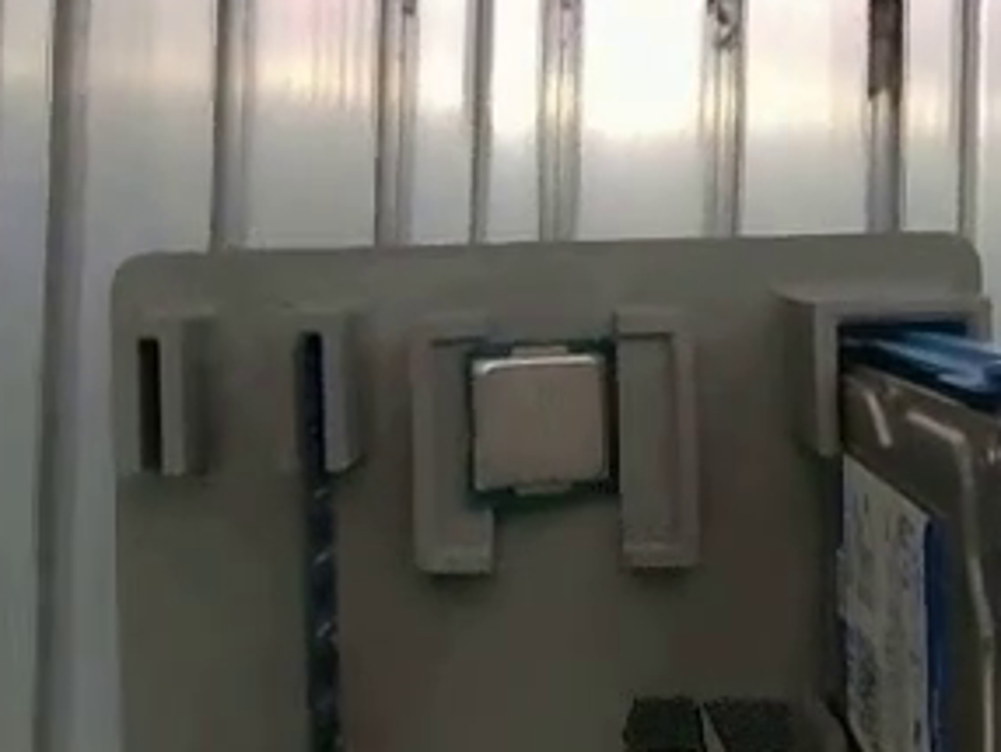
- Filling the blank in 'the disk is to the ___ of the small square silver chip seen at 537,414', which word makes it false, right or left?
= left
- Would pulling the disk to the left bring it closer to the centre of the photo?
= yes
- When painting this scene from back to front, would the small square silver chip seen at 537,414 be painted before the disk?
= yes
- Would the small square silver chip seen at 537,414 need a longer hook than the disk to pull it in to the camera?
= yes
